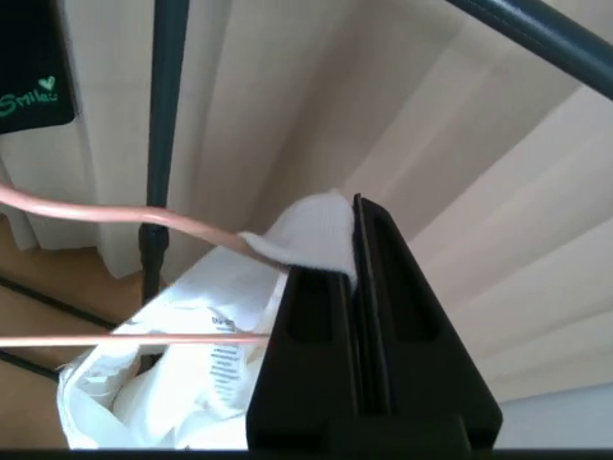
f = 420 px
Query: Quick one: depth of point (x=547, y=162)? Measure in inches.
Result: 21
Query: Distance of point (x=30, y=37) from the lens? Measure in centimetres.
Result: 54
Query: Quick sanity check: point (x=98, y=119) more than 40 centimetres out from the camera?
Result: Yes.
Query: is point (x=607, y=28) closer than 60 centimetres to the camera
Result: Yes.
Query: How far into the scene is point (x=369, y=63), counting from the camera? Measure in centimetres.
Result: 53
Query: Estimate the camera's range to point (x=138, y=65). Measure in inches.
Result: 25
